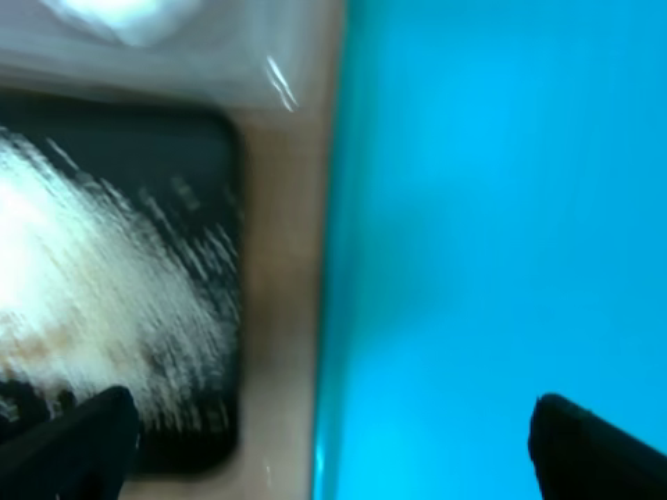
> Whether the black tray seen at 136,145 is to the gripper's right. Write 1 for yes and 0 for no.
0
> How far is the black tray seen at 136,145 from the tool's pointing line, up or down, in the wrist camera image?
I'd say 2.1 cm up.
